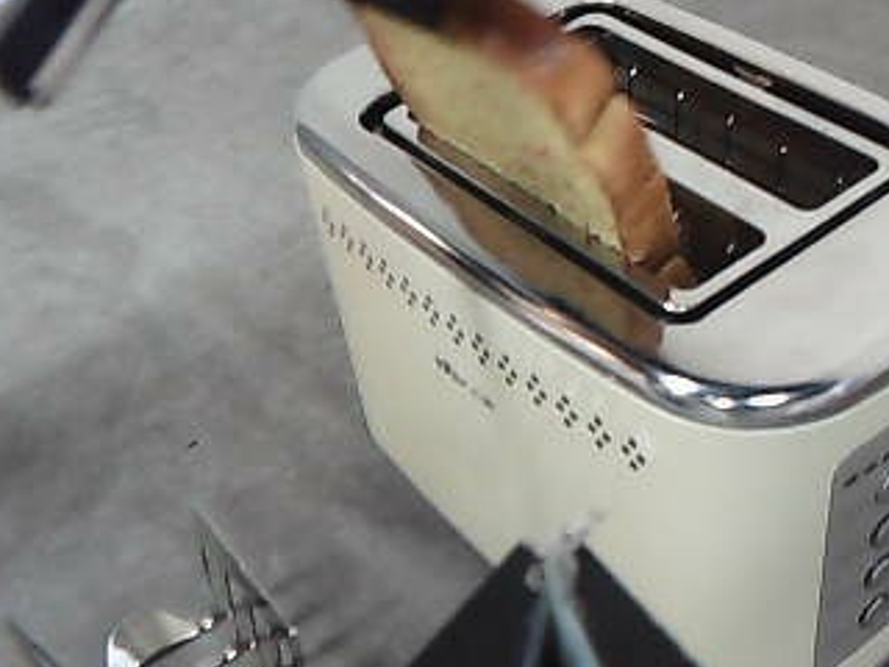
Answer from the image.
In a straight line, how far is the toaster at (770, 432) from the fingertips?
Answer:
approximately 20.0cm
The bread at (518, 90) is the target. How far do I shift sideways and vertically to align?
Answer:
left 1.2cm / up 1.0cm
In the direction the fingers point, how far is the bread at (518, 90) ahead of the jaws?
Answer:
approximately 22.3cm
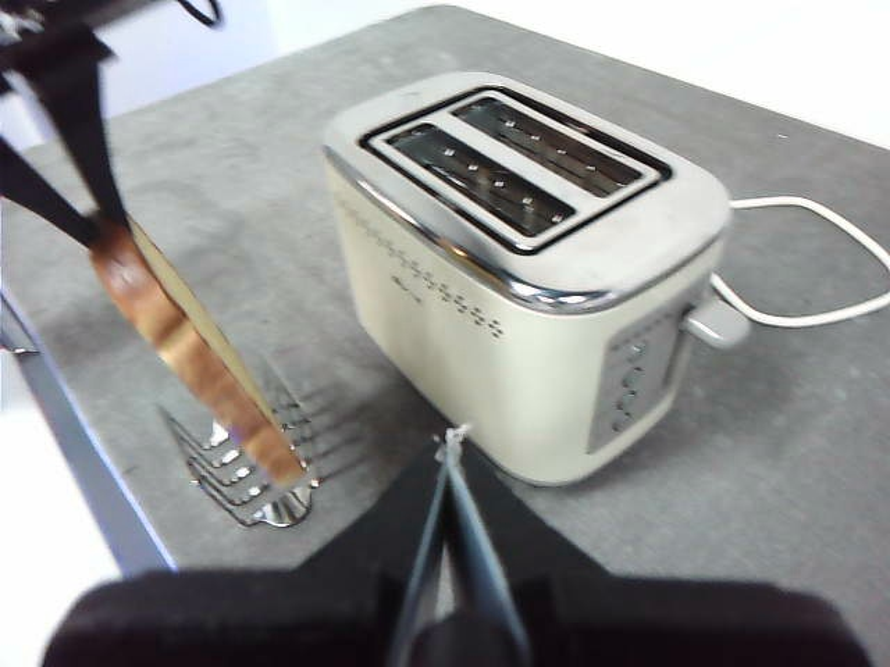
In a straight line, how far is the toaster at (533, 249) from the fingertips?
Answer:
approximately 19.4cm
